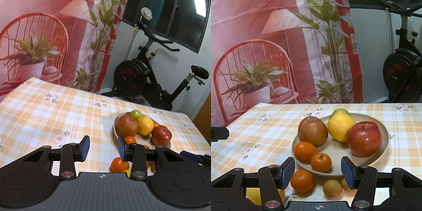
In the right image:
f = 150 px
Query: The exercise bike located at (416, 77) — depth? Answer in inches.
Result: Approx. 40.3 inches.
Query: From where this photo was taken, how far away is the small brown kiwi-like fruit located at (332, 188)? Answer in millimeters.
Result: Approx. 191 millimeters.
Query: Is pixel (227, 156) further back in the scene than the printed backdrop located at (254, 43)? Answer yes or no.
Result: No.
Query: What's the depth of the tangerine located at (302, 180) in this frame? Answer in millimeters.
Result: Approx. 209 millimeters.
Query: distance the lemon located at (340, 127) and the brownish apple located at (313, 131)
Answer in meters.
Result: Approx. 0.052 meters.
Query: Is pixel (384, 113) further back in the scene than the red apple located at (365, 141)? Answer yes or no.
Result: Yes.
